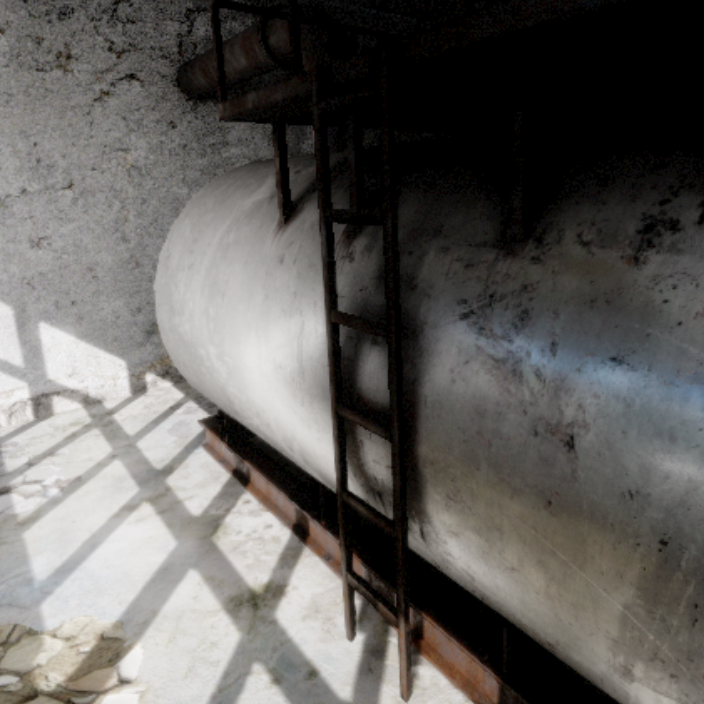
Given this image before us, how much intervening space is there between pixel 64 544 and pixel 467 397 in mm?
4859

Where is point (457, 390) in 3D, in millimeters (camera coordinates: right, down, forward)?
(541, 185, 2683)

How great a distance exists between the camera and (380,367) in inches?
125

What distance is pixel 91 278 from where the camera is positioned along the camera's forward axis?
28.9 feet

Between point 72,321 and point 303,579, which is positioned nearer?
point 303,579

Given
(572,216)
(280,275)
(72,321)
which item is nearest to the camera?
(572,216)

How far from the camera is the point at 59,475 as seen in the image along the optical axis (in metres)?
7.07

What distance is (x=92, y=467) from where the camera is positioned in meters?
7.22

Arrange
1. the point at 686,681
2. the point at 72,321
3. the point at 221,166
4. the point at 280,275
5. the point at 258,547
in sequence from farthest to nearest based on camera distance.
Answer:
the point at 221,166 > the point at 72,321 > the point at 258,547 > the point at 280,275 > the point at 686,681

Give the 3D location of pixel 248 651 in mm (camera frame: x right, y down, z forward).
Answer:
(-741, 2197, 4259)

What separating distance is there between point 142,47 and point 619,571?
9559mm

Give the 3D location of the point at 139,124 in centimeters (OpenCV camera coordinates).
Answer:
(-337, -369, 867)

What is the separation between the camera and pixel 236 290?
4.84 meters

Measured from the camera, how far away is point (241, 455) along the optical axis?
6400 millimetres

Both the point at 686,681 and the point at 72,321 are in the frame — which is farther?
the point at 72,321

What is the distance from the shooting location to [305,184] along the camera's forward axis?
186 inches

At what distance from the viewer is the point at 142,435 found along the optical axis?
26.3 feet

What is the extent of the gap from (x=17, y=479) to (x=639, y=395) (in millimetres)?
7338

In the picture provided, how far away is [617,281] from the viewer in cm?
210

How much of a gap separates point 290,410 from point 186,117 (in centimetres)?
689

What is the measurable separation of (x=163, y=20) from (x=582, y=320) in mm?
9093

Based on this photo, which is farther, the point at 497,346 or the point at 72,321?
the point at 72,321

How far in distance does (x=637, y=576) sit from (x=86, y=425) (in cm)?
819
